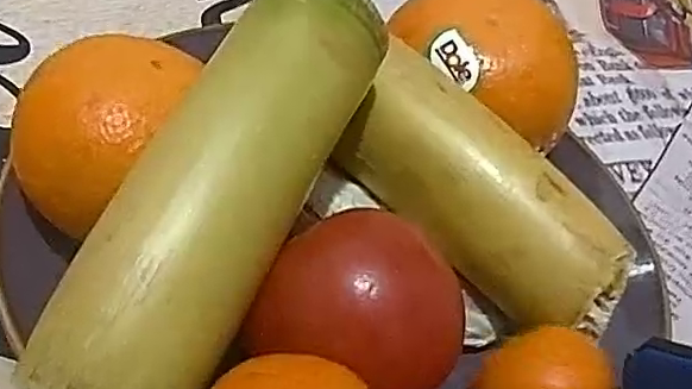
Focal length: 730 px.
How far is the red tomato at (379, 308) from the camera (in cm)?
16.1
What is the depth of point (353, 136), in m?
0.186
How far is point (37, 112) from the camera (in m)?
0.164
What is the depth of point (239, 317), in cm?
14.2
